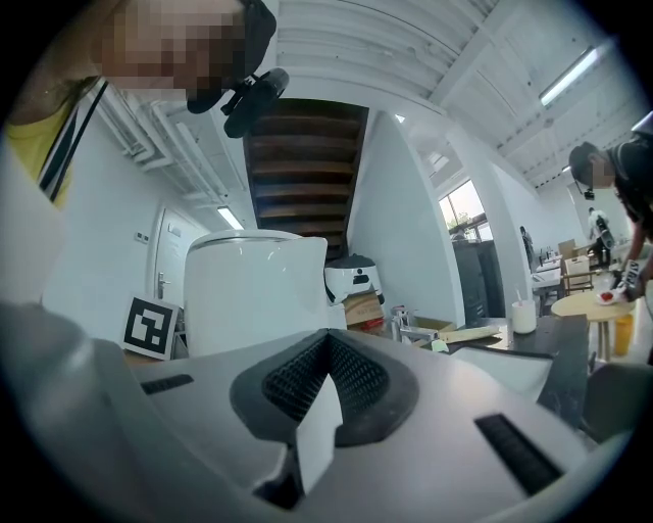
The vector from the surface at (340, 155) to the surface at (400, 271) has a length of 1.47 meters.
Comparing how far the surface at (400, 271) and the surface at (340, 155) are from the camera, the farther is the surface at (340, 155).
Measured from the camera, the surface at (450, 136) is 1.27 meters away.
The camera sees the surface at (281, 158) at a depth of 1.57 meters.
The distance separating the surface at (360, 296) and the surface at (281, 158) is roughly 1.72 meters.
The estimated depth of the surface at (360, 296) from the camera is 1.24 meters.
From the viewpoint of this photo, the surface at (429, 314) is 1.02 meters away.
